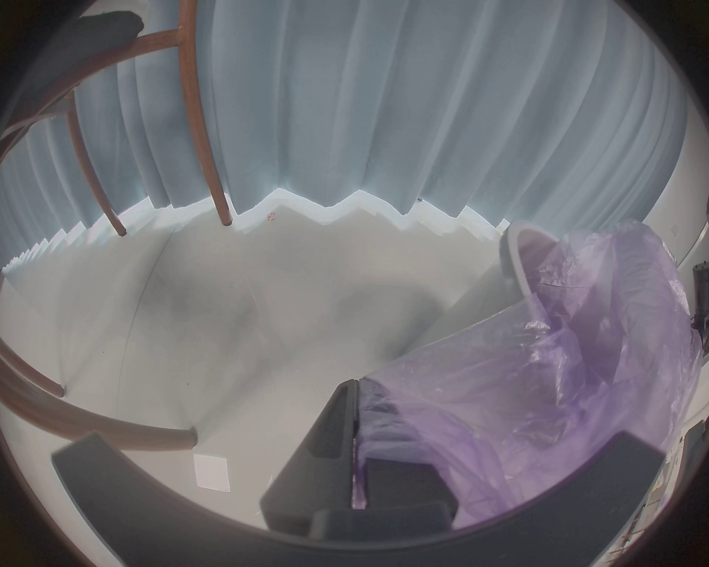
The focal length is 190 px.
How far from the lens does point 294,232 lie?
40.3 cm

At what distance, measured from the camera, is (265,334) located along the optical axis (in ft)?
0.89

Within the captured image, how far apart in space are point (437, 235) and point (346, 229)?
0.862 feet

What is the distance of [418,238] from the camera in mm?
474

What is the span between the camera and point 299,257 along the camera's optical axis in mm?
367

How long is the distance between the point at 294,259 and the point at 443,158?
445 millimetres

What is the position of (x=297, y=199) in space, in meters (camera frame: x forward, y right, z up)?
(0.470, -0.151, 0.225)

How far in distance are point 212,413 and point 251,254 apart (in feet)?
0.93

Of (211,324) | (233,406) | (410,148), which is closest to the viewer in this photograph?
(233,406)

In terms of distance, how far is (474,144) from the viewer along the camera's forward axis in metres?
0.35

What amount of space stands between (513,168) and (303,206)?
2.054 feet

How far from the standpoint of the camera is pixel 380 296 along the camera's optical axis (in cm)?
35.3

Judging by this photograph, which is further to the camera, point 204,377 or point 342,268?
point 342,268

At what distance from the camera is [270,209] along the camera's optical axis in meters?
0.43

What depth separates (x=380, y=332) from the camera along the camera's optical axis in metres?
0.31

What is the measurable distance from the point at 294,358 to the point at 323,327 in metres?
0.07

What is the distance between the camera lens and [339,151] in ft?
1.07

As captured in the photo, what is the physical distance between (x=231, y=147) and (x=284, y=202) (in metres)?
0.21

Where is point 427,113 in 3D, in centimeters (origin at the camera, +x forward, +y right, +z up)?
(28.1, 14.2, 33.3)

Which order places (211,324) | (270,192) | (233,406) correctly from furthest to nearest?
(270,192) > (211,324) > (233,406)

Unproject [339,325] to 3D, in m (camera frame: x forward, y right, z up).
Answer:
(0.306, -0.025, -0.067)

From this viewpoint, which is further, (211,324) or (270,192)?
(270,192)
